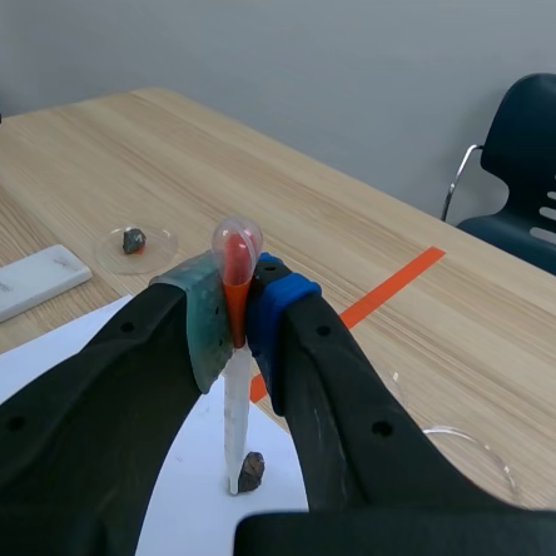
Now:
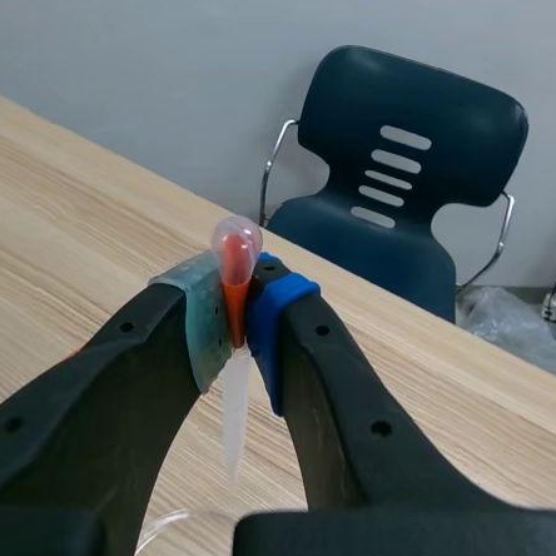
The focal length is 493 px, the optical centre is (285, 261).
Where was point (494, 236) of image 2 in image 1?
out of view
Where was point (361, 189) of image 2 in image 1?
[541, 211]
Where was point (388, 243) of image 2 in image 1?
out of view
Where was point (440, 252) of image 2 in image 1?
out of view
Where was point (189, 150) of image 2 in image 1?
[375, 173]
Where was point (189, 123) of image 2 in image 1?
[377, 149]
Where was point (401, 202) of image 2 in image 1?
out of view
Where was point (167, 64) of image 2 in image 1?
[362, 99]
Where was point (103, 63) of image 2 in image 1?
[308, 100]
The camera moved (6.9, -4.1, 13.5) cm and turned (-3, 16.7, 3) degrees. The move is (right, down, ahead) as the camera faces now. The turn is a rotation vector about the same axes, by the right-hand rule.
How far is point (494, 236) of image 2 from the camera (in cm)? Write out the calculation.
Same point in image 1: out of view, so can't triangulate
Depth ≈ 149.2 cm
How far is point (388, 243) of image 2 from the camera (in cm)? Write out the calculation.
Same point in image 1: out of view, so can't triangulate
Depth ≈ 110.9 cm
